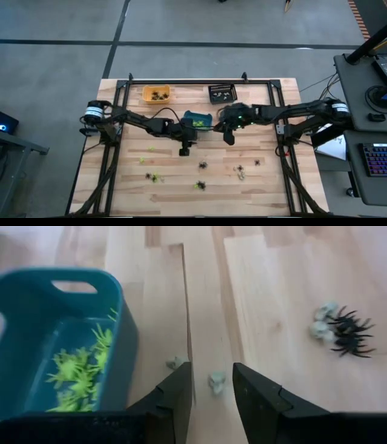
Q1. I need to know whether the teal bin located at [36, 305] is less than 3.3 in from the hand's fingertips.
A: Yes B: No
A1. B: No

